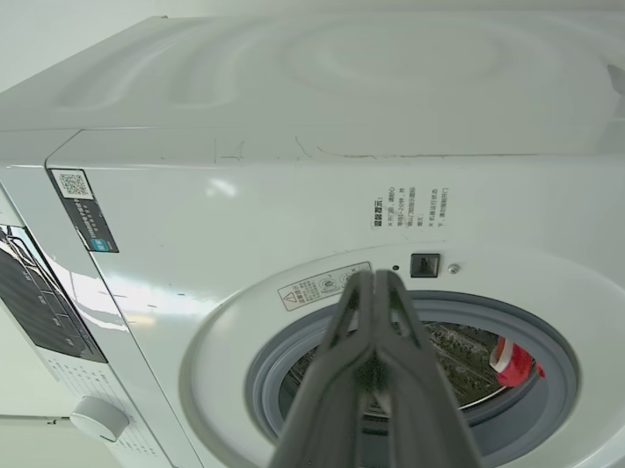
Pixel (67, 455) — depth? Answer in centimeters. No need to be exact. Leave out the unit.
146

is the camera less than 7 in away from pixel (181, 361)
No.

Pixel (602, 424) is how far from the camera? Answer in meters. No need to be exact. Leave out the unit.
0.43

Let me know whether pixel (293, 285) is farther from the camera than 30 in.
No.

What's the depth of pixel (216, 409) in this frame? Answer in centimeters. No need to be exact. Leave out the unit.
47

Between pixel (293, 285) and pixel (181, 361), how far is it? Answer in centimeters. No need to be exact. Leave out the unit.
13

